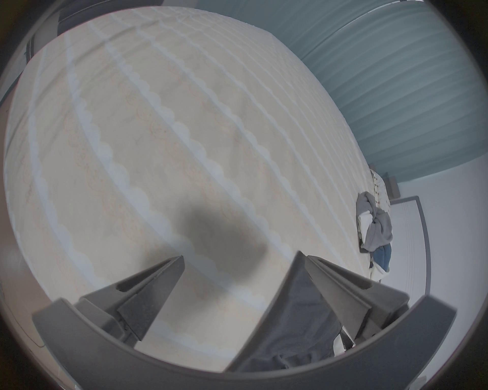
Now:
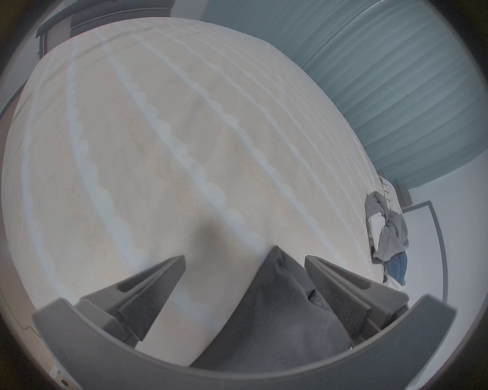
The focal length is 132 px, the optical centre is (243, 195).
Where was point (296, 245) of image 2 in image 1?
[308, 246]
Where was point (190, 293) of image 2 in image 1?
[253, 288]
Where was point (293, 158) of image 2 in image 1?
[306, 177]
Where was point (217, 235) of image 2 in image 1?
[266, 248]
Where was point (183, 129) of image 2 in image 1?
[232, 166]
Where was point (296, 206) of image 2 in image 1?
[308, 218]
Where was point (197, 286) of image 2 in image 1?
[257, 283]
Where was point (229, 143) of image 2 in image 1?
[266, 175]
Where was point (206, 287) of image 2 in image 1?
[261, 282]
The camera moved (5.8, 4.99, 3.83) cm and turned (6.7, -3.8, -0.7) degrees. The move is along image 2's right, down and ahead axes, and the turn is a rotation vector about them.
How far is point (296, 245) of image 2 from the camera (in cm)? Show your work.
In image 1: (308, 246)
Lens distortion: too large to triangulate
Depth by eye ≈ 14.0 cm
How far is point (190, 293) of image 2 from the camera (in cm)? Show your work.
In image 1: (253, 288)
Lens distortion: too large to triangulate
Depth by eye ≈ 8.0 cm
